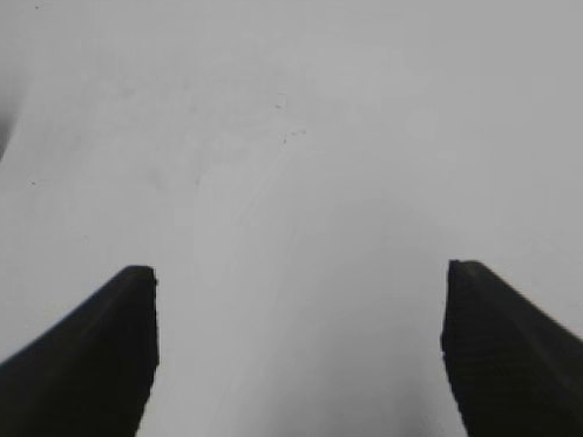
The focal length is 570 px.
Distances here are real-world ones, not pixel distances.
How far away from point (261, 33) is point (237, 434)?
33.9 cm

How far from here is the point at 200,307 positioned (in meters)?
0.364

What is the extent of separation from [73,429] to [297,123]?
0.380 m

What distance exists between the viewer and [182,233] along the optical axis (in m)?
0.394

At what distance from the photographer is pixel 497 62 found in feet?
1.566

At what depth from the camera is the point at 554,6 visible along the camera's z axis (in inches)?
20.29

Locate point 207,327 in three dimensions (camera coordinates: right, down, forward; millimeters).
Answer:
(-51, 66, 356)

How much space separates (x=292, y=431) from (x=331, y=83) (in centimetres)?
27.4

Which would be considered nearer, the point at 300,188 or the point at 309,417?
the point at 309,417

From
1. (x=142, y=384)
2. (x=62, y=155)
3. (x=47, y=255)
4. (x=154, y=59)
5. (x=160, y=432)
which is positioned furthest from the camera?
(x=154, y=59)

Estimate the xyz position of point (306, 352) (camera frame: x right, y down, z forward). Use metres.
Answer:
(0.009, 0.079, 0.345)

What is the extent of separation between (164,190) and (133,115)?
3.26 inches

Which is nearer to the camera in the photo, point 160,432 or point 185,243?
point 160,432

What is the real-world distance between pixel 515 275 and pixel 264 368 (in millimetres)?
168

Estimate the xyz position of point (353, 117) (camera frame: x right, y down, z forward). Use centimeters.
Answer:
(4.9, -8.0, 44.8)

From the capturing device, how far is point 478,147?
1.401 feet

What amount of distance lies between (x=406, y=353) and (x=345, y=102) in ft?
0.686

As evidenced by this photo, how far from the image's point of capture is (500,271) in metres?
0.369

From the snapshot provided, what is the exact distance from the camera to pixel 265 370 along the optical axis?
0.340 meters

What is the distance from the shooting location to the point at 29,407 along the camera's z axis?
0.240 feet

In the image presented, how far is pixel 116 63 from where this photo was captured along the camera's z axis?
0.493 metres

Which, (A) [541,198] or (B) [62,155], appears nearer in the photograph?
(A) [541,198]

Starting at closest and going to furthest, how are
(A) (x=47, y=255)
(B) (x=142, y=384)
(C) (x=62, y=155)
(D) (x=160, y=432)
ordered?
(B) (x=142, y=384) → (D) (x=160, y=432) → (A) (x=47, y=255) → (C) (x=62, y=155)
